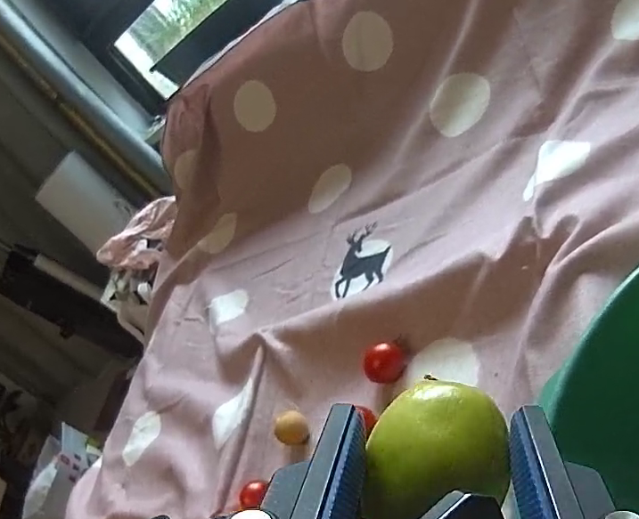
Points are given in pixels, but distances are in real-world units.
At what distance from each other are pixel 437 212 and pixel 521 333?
0.577ft

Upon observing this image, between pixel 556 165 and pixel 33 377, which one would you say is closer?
pixel 556 165

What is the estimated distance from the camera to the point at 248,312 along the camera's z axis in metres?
0.59

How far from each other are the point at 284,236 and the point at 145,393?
9.91 inches

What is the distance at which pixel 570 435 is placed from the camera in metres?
0.18

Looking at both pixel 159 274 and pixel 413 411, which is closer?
pixel 413 411

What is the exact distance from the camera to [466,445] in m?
0.11

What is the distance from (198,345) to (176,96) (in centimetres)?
37.0

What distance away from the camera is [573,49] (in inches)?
17.16

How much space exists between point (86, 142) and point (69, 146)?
5.6 centimetres

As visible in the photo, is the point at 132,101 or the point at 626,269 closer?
the point at 626,269

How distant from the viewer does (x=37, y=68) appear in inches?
46.44

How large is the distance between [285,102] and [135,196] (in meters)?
0.81

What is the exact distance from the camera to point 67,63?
1.25 meters

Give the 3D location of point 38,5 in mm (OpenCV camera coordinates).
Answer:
(-816, -689, 1273)

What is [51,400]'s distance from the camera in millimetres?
2261

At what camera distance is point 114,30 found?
1365 millimetres

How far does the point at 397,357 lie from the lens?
36.4 centimetres

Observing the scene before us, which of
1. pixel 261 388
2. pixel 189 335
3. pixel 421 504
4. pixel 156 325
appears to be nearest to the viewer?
pixel 421 504

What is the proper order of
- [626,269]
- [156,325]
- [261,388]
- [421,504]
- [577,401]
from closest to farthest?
[421,504] < [577,401] < [626,269] < [261,388] < [156,325]

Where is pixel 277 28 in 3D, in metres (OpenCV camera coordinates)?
(-0.064, -0.292, 0.662)

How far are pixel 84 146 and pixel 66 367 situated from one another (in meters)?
1.17

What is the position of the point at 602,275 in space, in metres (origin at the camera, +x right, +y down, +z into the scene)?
(0.149, 0.008, 0.264)
